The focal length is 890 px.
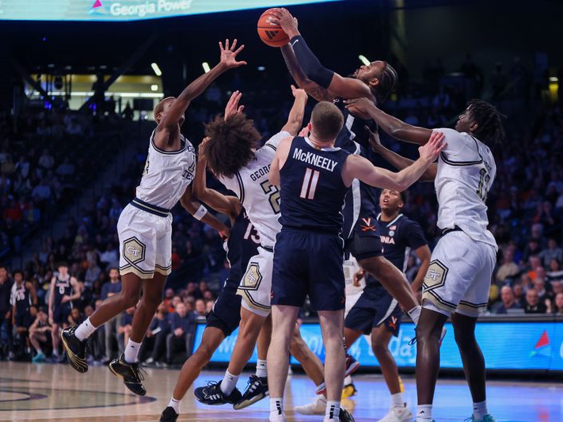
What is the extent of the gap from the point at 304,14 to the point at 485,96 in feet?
21.4

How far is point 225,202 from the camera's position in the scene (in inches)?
319

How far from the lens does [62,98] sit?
3023cm

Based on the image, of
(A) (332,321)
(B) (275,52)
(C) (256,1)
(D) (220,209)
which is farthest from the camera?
(B) (275,52)

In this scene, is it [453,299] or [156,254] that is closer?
[453,299]

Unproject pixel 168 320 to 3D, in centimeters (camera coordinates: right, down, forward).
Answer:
(-213, 206, 1672)

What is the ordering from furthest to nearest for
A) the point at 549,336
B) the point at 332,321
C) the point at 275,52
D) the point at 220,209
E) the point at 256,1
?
1. the point at 275,52
2. the point at 256,1
3. the point at 549,336
4. the point at 220,209
5. the point at 332,321

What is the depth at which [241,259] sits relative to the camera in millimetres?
7838

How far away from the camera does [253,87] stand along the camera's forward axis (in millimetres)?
27671

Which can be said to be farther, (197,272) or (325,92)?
(197,272)

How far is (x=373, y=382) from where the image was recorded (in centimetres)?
1319

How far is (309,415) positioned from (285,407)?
2.59 ft

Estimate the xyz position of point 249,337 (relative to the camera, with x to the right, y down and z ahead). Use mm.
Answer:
(-259, 1035, 7250)

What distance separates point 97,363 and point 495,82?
1372cm

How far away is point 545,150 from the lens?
20.0m

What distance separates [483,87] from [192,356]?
20823 millimetres

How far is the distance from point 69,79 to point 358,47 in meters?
11.0

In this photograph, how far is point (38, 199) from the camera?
2513 centimetres

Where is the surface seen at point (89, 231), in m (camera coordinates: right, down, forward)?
(-5.10, 0.55, 23.59)

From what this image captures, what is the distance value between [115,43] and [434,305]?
26267 millimetres

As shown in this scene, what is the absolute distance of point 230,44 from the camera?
2408 cm

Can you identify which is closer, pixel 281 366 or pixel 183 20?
pixel 281 366

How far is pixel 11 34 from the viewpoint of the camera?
29.7 m
